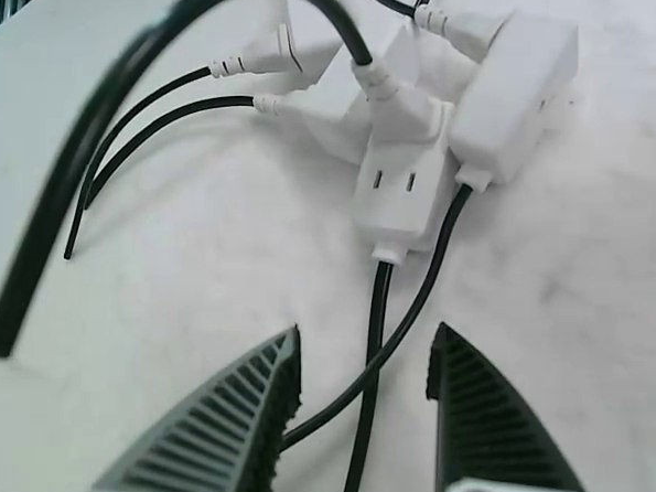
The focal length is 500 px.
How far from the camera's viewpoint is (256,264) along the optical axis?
0.596 ft

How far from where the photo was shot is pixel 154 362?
0.186 m

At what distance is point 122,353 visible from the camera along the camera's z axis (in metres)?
0.193

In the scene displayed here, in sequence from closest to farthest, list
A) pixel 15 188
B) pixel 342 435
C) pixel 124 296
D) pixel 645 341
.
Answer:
pixel 645 341
pixel 342 435
pixel 124 296
pixel 15 188

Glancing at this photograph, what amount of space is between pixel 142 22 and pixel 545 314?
252 mm

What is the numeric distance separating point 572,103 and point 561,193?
30 millimetres

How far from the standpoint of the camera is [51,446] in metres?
0.193

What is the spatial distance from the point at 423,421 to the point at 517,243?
0.058 m

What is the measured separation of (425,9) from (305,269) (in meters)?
0.095

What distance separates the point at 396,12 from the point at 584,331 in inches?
4.70

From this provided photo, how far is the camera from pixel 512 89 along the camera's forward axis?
0.137 m

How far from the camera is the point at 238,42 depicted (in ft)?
0.752

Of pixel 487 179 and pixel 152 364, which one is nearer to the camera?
pixel 487 179

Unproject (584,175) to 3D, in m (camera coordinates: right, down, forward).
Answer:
(0.074, -0.020, 0.146)

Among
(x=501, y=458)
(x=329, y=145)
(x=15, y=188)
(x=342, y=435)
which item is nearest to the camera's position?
(x=501, y=458)

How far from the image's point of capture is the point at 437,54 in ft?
0.584

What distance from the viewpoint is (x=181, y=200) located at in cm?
20.7

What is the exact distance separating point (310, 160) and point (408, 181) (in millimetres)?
51

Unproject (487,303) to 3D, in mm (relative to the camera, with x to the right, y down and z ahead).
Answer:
(46, 17, 145)

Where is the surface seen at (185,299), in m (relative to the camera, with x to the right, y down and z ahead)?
(-0.054, 0.020, 0.190)

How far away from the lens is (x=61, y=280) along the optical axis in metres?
0.221

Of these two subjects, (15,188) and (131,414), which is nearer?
(131,414)
